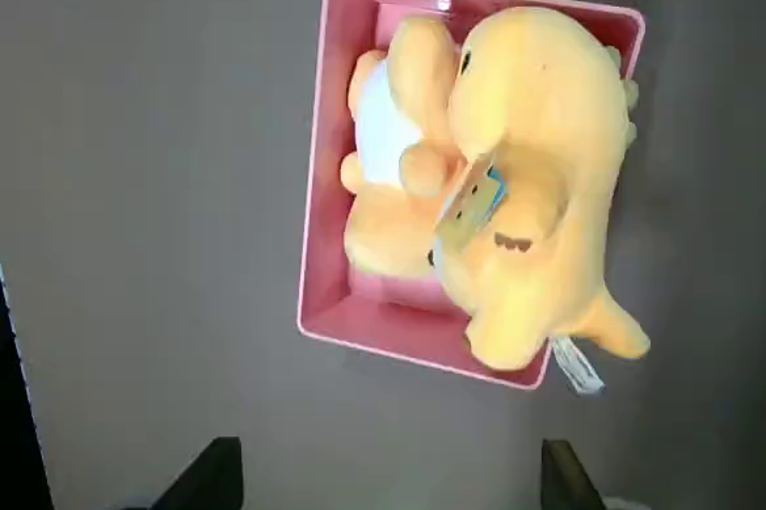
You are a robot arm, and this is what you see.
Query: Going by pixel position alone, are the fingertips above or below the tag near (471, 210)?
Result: In the photo, the fingertips are below the tag near (471, 210).
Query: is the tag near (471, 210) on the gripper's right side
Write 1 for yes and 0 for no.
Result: 1
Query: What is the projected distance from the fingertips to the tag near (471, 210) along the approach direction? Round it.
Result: Around 17 centimeters forward.
